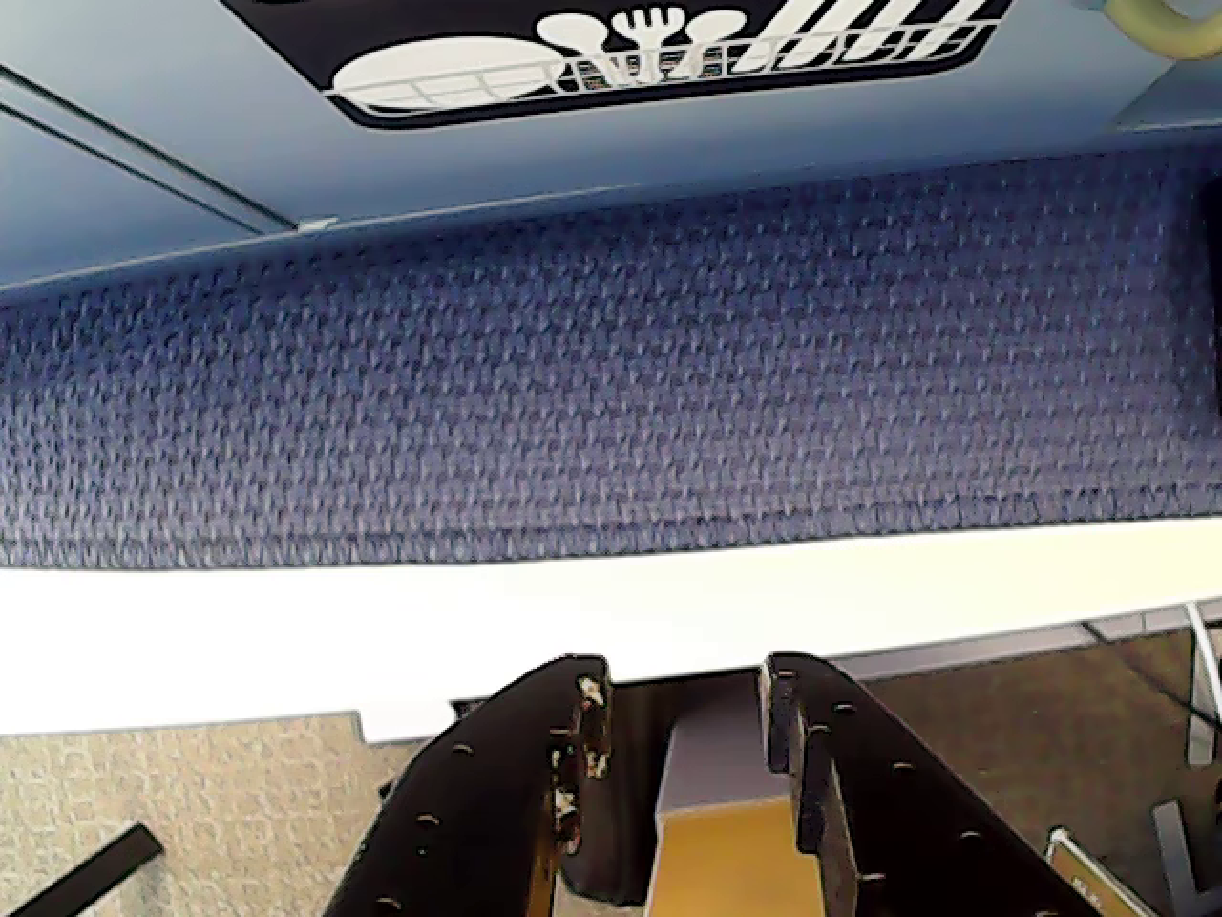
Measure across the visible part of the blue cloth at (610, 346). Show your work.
Real span: about 8.7 cm
Edges: (601, 210), (624, 553)
Span in the image = sqrt((624 - 601)^2 + (553 - 210)^2) = 344 px
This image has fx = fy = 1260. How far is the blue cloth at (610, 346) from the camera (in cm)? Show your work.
Depth = focal length * real span / span in the image = 1260 * 8.7 / 344 = 31.9 cm
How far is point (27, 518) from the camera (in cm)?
32.4
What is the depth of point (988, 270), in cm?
30.8
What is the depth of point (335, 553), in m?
0.323
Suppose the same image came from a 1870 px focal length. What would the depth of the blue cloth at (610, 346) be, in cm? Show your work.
Depth = focal length * real span / span in the image = 1870 * 8.7 / 344 = 47.3 cm
